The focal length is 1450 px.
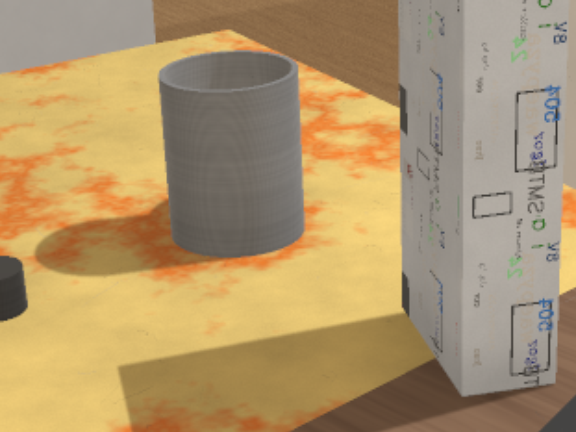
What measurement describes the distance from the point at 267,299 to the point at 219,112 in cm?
9.5

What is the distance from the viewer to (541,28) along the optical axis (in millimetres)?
542

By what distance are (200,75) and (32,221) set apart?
126mm

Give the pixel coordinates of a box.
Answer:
(482, 160)

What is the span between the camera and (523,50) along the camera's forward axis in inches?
21.39

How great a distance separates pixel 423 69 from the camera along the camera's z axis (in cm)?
59.3

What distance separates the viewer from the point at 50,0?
2737mm

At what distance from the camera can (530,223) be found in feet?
1.874

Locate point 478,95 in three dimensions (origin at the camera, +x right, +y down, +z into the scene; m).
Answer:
(0.071, -0.045, 0.546)

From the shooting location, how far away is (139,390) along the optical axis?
615 mm

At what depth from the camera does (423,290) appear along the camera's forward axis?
633 millimetres

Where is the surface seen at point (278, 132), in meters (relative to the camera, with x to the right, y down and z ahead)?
(-0.005, -0.041, 0.723)

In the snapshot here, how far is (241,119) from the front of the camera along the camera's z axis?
2.331ft
